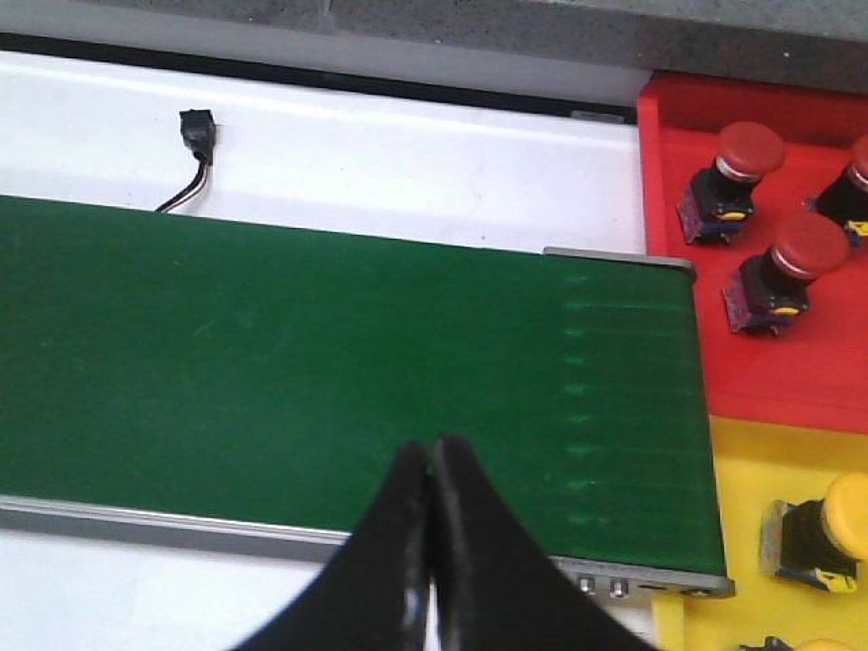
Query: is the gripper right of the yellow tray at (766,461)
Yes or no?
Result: No.
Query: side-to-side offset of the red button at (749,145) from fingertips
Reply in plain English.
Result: 0.171 m right.
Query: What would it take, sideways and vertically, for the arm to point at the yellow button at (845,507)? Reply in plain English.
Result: Shift 0.167 m right and 0.102 m down.
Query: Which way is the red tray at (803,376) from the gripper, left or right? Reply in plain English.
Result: Right, I think.
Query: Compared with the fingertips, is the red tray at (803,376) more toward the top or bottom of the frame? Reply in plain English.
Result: The red tray at (803,376) is closer to the top edge than the fingertips.
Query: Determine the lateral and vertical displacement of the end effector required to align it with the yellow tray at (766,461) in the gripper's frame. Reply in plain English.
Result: Move 0.175 m right and 0.130 m down.
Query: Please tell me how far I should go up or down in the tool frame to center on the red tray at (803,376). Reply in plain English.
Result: It's 0.100 m down.
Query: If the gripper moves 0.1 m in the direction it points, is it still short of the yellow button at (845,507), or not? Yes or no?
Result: Yes.
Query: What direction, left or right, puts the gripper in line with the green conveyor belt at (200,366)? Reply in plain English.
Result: I'm going with left.
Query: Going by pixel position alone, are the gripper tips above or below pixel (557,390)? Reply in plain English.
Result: In the image, the gripper tips are below pixel (557,390).
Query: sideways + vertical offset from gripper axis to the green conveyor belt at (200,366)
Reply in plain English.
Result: Move 0.108 m left and 0.059 m down.
